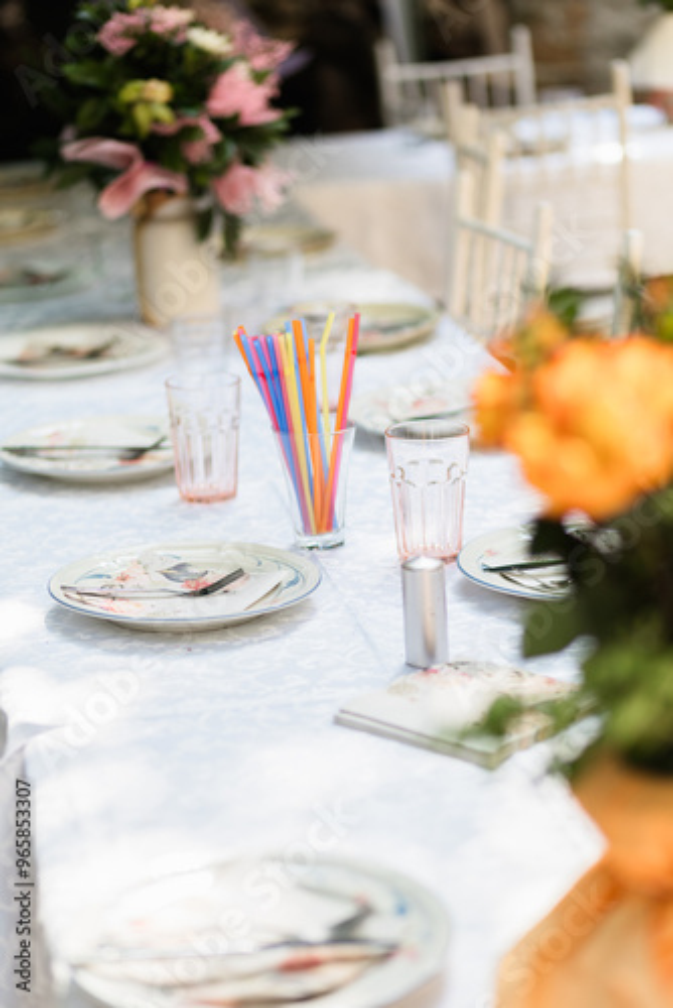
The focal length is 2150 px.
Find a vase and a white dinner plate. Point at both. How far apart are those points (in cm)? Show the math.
Vase: pixel (172, 261), depth ≈ 315.4 cm
White dinner plate: pixel (186, 575), depth ≈ 199.2 cm
Gap in the image plane ≈ 43.5 cm
Depth gap = 315.4 - 199.2 = 116.2 cm
Straight-line distance = √(gap in the image plane² + depth gap²) = √(43.5² + 116.2²) = 124.1 cm
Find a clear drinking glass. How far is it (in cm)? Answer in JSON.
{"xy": [428, 484], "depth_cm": 201.5}
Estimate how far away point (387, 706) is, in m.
1.702
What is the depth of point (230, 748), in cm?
167.9
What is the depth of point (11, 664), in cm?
183.8
